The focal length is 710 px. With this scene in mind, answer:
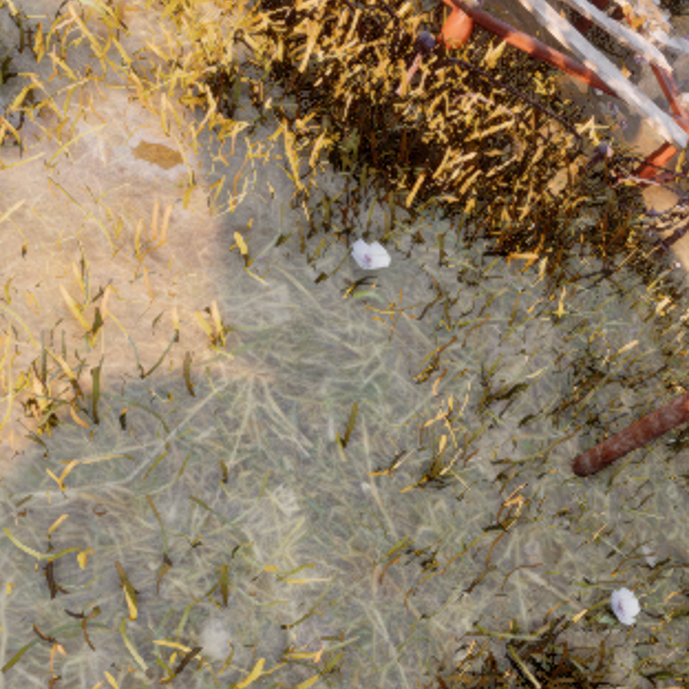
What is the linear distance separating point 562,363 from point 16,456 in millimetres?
3694

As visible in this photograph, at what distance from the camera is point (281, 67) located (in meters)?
6.05

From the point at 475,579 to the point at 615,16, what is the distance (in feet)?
31.6

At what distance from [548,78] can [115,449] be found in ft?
22.1

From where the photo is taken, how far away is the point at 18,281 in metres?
4.36

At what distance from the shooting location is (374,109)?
606 cm

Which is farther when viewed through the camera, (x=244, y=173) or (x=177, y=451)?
(x=244, y=173)

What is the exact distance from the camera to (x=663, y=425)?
4100 mm

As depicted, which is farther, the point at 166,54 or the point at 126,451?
the point at 166,54

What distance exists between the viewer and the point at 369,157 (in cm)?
598

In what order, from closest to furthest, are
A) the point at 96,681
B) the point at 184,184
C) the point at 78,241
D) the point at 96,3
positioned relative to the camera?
the point at 96,681 → the point at 78,241 → the point at 184,184 → the point at 96,3

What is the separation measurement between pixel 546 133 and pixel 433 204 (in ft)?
8.83

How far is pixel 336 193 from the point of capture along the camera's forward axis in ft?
18.3

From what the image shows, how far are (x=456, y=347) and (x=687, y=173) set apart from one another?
22.2ft

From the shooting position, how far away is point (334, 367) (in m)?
4.57

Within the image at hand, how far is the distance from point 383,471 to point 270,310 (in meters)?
1.27

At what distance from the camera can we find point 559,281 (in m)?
5.64

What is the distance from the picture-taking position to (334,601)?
11.8 ft

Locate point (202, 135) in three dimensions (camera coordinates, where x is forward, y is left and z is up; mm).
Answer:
(5373, 895, 1362)

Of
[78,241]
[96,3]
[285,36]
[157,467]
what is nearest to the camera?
[157,467]

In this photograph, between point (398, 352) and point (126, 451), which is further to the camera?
point (398, 352)

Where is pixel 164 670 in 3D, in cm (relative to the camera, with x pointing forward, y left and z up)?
(328, 81, -151)

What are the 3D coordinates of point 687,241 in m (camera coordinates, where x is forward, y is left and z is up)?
(9.29, -4.70, 1.42)
